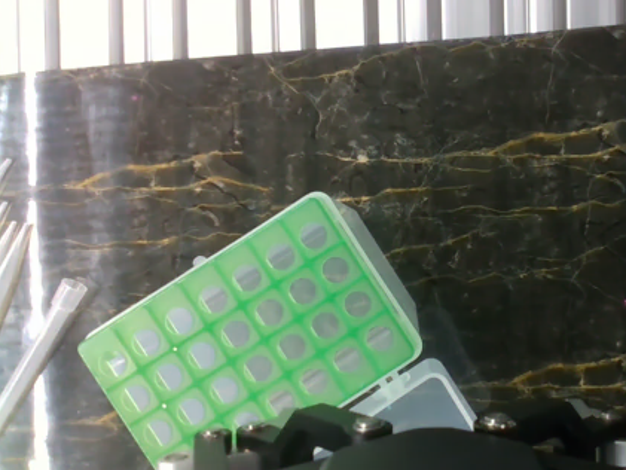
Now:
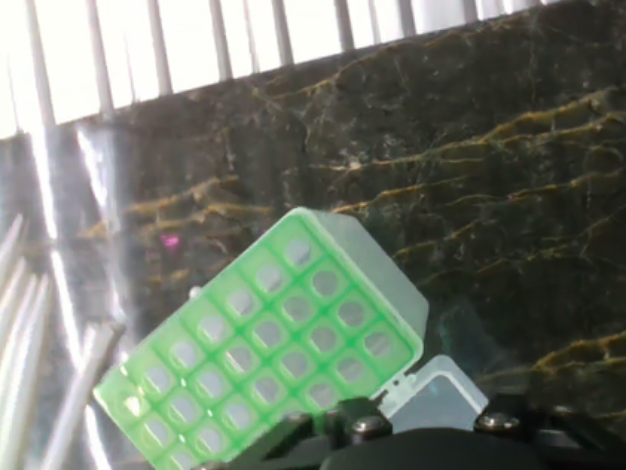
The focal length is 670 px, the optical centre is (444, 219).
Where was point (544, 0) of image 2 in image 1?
[570, 25]
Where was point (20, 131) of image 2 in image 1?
[20, 71]
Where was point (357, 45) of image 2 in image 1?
[382, 40]
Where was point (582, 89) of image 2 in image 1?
[595, 118]
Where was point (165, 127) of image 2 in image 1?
[175, 90]
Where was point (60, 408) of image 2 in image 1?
[20, 359]
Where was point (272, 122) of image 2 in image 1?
[285, 104]
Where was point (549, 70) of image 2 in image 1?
[566, 95]
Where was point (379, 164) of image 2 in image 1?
[387, 161]
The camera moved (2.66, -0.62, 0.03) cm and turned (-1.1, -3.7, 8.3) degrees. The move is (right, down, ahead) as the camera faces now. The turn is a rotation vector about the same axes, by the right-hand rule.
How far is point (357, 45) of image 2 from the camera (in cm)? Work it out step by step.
Same point in image 1: (382, 40)
Lens distortion: small
Corrected for the turn = (382, 40) rotated by (1.1, 3.7, -8.3) degrees = (399, 35)
Disparity in x = 399 - 357 = 42 px
Pixels from centre = 399 - 444 = -45 px
Depth = (focal length × move right - pixels from centre × move ahead) / disparity = (670 × 2.66 - (-45) × 0.03) / 42 = (1782.2 - (-1.35)) / 42 = 1783.55 / 42 = 42.5 cm
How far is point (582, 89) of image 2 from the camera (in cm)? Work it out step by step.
Same point in image 1: (595, 118)
Lens distortion: small
Corrected for the turn = (595, 118) rotated by (1.1, 3.7, -8.3) degrees = (624, 79)
Disparity in x = 624 - 582 = 42 px
Pixels from centre = 624 - 444 = 180 px
Depth = (focal length × move right - pixels from centre × move ahead) / disparity = (670 × 2.66 - 180 × 0.03) / 42 = (1782.2 - 5.4) / 42 = 1776.8 / 42 = 42.3 cm
